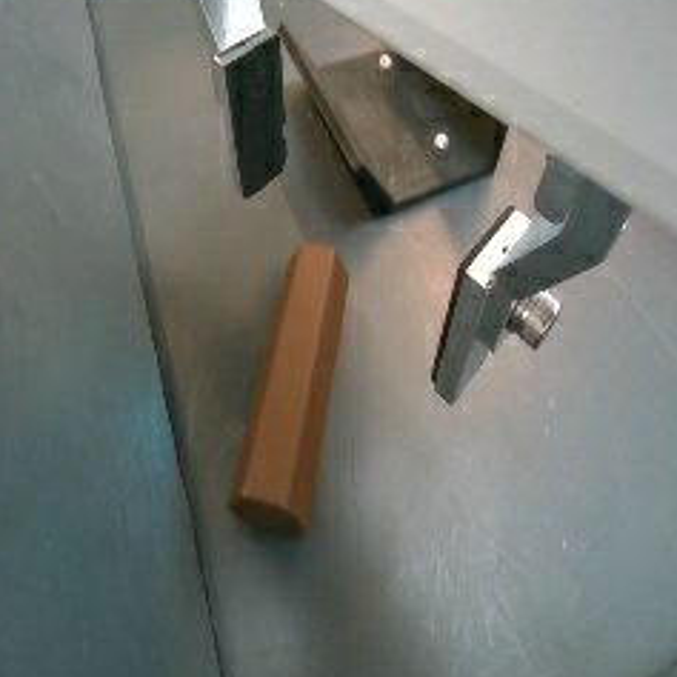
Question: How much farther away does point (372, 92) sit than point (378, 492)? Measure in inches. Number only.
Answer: 4.7

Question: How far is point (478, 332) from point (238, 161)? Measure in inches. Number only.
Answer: 4.0

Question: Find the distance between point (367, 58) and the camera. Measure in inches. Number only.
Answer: 13.2

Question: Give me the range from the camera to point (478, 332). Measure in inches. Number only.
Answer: 4.4

